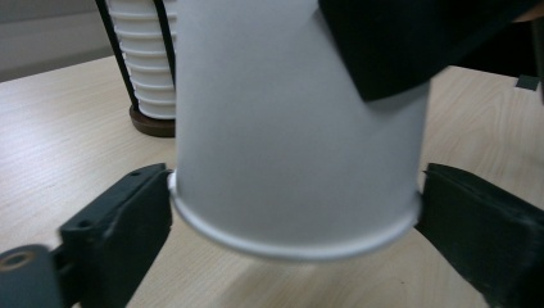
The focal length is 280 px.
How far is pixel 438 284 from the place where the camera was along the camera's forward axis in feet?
0.461

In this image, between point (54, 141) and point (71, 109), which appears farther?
point (71, 109)

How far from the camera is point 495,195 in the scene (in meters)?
0.070

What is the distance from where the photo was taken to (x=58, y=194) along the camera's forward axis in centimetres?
20.0

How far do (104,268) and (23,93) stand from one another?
1.375 ft

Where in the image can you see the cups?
(294,127)

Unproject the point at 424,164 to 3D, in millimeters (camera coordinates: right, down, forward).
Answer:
(122, 9, 221)

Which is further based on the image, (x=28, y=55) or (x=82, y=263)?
(x=28, y=55)

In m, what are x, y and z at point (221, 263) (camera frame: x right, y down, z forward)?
(-0.027, 0.061, 0.153)

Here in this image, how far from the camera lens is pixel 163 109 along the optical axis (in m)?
0.255

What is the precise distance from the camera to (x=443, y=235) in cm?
8.1

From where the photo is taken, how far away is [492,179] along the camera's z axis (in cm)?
20.7

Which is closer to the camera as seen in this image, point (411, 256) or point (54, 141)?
point (411, 256)

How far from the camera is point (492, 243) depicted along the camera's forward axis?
0.218ft

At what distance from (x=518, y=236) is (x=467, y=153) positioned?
207 millimetres

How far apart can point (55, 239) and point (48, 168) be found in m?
0.087

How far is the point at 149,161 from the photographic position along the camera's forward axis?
231mm

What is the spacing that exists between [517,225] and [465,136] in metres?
0.234
